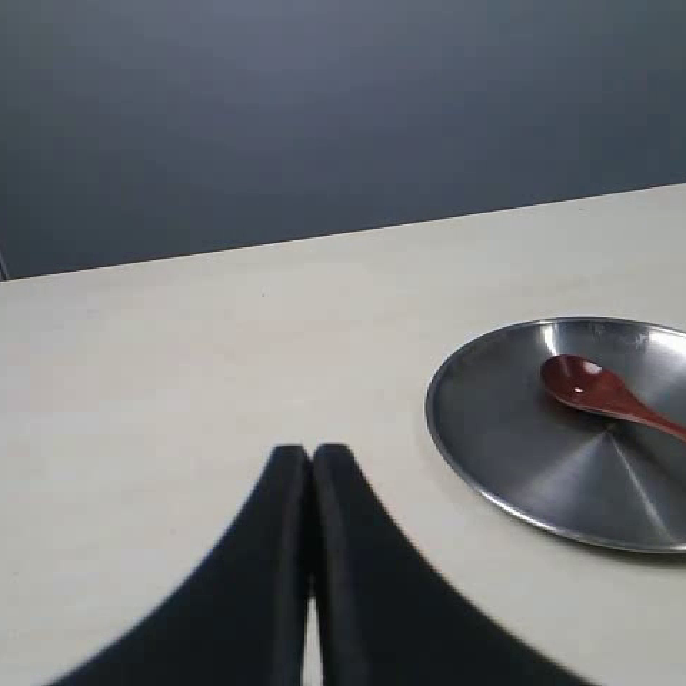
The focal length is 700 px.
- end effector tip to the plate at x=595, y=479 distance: 293 mm
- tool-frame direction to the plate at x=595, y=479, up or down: down
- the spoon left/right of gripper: right
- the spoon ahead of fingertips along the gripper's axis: 281 mm
